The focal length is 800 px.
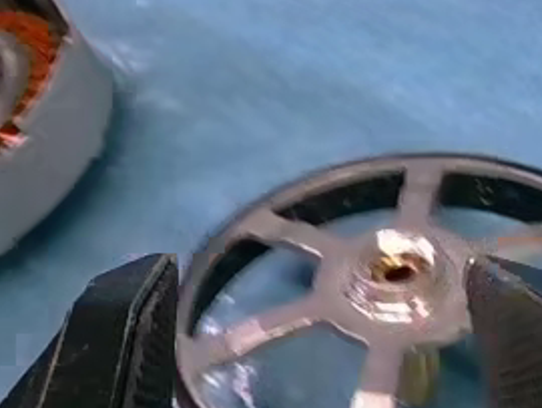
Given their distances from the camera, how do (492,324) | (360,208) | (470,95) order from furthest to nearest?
(470,95), (360,208), (492,324)

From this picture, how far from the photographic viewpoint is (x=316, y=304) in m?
0.138

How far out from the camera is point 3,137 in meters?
0.189

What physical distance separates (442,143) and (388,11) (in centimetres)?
5.3

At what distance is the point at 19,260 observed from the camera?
0.205m

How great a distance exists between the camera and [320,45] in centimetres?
22.1

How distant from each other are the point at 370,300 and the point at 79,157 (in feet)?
0.303

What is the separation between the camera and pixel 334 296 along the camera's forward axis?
139 millimetres

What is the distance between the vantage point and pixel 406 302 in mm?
134

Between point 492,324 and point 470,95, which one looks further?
point 470,95

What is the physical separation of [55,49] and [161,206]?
0.050 meters

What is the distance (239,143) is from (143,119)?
3.4 cm

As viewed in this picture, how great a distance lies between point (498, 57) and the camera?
0.200m

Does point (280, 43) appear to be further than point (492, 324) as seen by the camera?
Yes

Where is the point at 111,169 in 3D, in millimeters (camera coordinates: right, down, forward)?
(-44, -9, 215)

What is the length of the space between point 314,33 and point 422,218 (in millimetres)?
93

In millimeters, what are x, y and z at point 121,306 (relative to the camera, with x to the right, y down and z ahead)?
(-16, 11, 83)

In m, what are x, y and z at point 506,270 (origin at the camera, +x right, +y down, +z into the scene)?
(0.030, 0.008, 0.102)

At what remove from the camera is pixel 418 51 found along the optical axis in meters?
0.209

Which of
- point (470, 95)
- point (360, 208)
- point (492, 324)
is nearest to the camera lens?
point (492, 324)

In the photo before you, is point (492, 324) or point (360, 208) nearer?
point (492, 324)

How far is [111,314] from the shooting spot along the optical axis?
0.082 metres

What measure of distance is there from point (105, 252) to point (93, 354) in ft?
0.406
